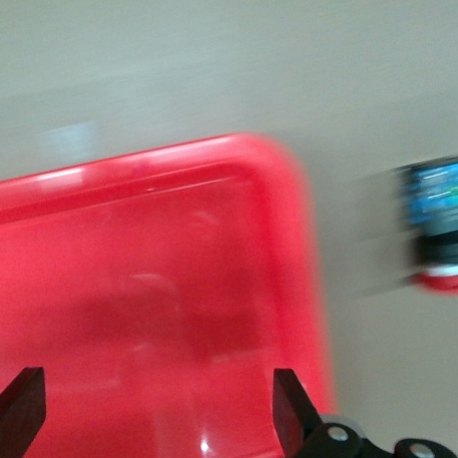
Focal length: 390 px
[request] After going 3 cm forward, am I still short of the red tray at column 147, row 275? Answer yes or no.
[reply] yes
[request] Estimate the left/right move needed to align the gripper with the red tray at column 147, row 275.
[reply] left by 1.2 cm
[request] in gripper frame, up/down to the red tray at column 147, row 275?
[reply] up by 2.9 cm
